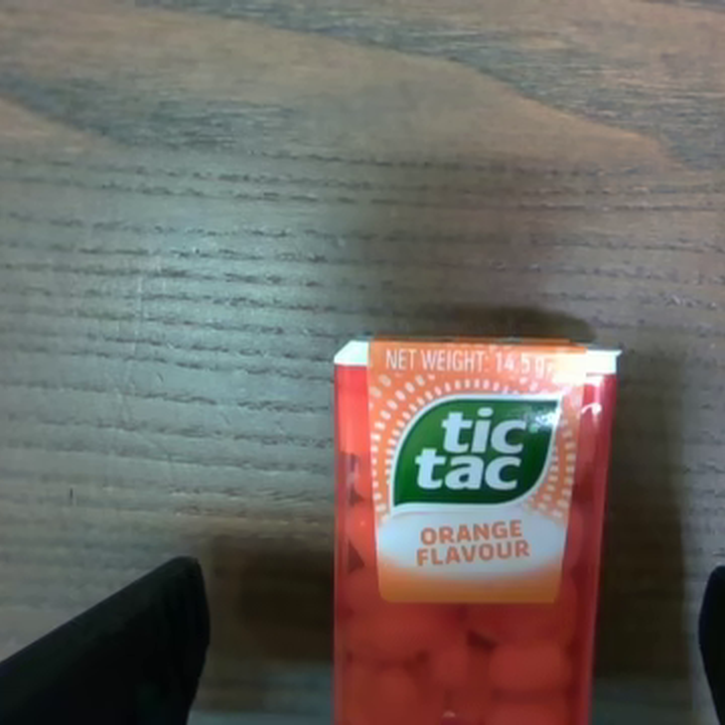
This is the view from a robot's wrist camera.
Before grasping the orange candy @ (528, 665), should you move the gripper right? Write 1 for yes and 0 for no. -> 1
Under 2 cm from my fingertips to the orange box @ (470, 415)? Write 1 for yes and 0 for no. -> 0
